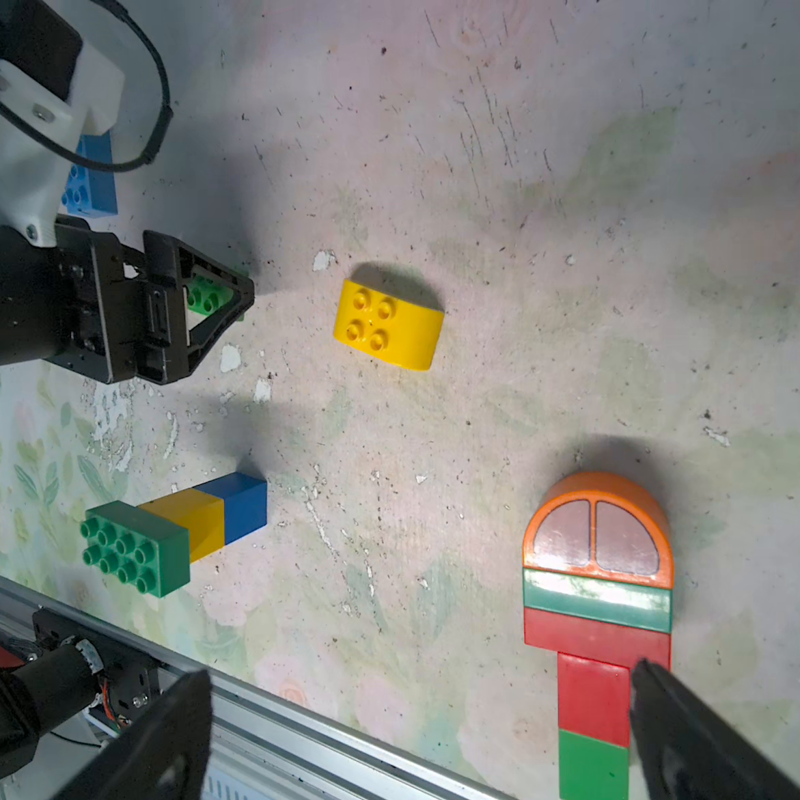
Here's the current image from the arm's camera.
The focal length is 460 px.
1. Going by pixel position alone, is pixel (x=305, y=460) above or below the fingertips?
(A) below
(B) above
B
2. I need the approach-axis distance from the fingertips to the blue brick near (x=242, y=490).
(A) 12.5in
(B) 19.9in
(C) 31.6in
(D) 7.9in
D
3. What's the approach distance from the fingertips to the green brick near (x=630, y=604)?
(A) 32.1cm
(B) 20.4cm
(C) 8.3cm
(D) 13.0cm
C
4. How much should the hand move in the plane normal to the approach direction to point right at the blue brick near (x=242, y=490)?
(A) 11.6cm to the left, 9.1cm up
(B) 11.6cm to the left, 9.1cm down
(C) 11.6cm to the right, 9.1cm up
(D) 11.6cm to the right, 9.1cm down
B
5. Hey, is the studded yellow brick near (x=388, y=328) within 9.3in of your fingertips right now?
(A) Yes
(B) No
A
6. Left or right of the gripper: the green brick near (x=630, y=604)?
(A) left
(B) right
B
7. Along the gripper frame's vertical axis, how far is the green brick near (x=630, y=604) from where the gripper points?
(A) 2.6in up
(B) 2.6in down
B
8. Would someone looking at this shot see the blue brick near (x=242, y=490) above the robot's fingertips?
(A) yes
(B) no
A
